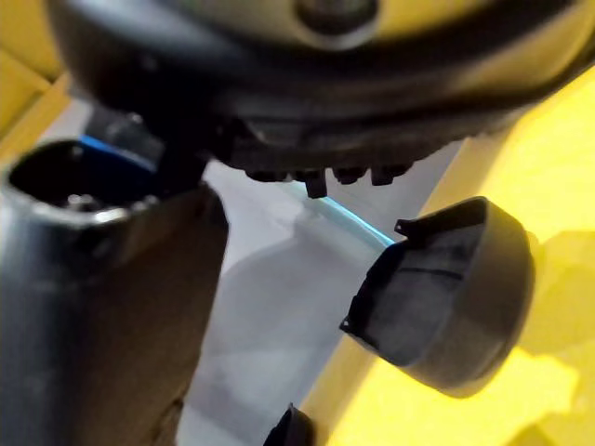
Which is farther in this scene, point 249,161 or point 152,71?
point 249,161

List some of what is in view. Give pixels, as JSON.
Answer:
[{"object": "housing", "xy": [446, 297]}]

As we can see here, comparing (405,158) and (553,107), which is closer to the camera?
(405,158)

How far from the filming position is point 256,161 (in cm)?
6.5

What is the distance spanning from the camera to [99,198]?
5.2 centimetres

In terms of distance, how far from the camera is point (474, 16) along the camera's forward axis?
0.040 meters

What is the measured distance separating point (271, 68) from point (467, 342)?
0.159m

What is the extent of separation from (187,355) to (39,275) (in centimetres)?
4.1

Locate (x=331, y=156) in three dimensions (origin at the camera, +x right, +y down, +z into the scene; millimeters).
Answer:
(6, -17, 65)

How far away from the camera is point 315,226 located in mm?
864

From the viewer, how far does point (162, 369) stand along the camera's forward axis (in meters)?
0.062

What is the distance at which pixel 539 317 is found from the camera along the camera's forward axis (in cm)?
13.9

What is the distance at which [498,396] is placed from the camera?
0.133m

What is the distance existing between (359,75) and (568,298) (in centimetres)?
15.6

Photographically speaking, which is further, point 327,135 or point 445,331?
point 445,331

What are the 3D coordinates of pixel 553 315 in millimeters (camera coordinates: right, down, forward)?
(119, 41, 133)

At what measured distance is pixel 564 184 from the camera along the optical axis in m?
0.181

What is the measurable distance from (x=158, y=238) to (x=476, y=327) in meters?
0.157
